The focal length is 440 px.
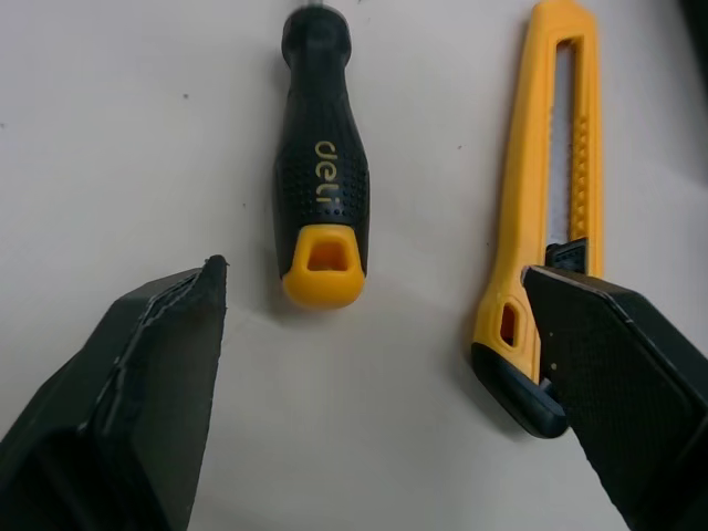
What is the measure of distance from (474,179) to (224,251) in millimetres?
86

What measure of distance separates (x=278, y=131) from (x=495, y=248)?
0.256 ft

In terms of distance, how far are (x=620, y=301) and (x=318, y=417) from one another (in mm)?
73

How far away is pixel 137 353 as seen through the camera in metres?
0.06

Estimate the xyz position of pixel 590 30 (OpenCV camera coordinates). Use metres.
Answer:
(0.098, -0.097, 0.178)

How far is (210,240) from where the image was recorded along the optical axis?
0.385 feet

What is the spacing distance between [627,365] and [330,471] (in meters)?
0.07

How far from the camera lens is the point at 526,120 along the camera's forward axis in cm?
15.6

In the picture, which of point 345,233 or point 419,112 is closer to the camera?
point 345,233

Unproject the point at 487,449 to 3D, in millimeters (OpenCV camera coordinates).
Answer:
(36, 50, 116)

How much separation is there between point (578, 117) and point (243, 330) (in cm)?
14.8

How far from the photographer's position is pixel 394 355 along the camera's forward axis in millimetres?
120

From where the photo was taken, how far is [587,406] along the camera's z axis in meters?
0.08

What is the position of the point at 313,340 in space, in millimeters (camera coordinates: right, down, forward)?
(-11, 20, 116)

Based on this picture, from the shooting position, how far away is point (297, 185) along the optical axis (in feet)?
0.38

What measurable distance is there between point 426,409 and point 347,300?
0.04 m

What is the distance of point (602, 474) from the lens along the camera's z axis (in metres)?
0.07

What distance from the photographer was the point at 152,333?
0.06 m

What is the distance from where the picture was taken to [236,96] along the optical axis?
0.438 ft

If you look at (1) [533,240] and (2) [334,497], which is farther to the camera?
(1) [533,240]
